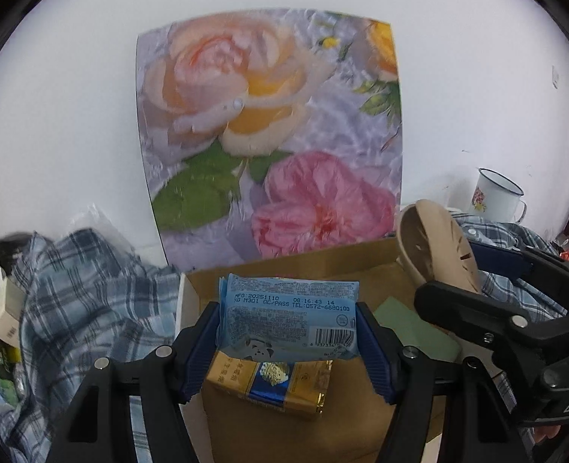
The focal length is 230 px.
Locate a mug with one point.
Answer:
(496,195)

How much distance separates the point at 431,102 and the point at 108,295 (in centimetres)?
49.2

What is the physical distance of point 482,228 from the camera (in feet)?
0.853

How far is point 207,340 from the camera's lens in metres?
0.084

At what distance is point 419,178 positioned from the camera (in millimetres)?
352

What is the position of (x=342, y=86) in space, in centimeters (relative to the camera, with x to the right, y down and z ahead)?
(6.1, -15.4, 20.6)

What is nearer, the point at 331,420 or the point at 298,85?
the point at 331,420

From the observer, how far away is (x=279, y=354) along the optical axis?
0.322 ft

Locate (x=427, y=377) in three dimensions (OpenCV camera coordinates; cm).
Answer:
(4.7, 4.6, 5.3)

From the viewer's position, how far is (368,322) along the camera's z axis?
89 mm

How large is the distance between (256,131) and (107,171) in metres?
0.204

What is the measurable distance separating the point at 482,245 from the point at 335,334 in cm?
12.3

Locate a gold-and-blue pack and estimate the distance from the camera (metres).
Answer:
[267, 386], 0.132 metres

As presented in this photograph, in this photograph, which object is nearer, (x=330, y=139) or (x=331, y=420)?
(x=331, y=420)

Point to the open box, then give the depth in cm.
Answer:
(287, 434), 11.6 cm

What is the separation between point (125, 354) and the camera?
150 millimetres

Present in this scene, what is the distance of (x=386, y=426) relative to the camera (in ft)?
0.370

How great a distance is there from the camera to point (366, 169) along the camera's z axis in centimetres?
24.4

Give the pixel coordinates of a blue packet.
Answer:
[287,317]

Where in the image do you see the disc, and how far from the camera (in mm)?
(438,249), 97 mm

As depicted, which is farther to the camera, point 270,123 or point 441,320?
point 270,123

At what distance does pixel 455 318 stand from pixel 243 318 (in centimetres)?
9.1
